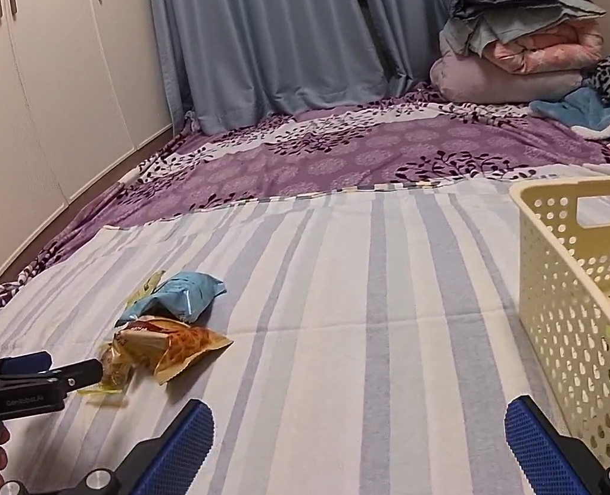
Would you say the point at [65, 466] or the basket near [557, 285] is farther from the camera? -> point at [65, 466]
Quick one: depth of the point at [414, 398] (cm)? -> 21.5
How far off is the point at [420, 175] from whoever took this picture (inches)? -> 29.3
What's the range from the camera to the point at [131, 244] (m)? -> 0.750
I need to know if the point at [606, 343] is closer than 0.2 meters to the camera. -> yep
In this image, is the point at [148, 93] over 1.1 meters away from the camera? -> yep
